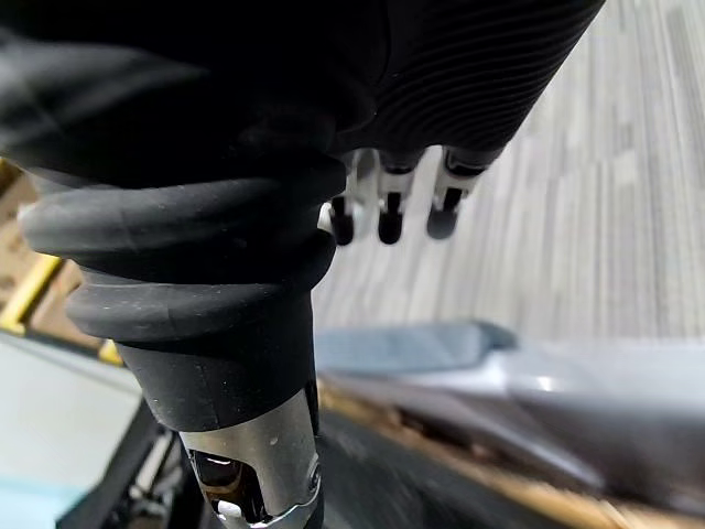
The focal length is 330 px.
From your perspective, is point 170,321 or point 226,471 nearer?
point 170,321

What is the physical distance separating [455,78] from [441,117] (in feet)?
0.040

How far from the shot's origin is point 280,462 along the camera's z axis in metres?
0.096

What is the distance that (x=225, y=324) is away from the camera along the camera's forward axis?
6.8 cm

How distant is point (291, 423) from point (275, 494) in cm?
2.1

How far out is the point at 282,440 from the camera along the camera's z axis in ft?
0.315

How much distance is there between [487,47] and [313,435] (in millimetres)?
116

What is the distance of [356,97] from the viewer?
6.5 centimetres

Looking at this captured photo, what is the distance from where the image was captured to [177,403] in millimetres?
76

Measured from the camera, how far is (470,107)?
0.257ft

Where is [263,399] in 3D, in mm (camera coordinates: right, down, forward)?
(-21, 32, 87)

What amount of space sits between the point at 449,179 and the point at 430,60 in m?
0.078

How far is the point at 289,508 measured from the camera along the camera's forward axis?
0.107 m

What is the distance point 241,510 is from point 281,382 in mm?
43

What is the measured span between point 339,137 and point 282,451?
89mm

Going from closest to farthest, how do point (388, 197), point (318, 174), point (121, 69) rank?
point (121, 69) → point (318, 174) → point (388, 197)

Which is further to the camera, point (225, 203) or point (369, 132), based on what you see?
point (369, 132)

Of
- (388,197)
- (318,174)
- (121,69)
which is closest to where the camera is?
(121,69)

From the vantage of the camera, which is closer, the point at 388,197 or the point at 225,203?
the point at 225,203

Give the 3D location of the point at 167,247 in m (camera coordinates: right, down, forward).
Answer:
(-0.031, -0.005, 0.058)

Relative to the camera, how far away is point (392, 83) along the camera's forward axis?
0.233 ft

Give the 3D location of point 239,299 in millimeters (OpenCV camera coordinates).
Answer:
(-21, 4, 69)

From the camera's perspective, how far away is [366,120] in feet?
0.240
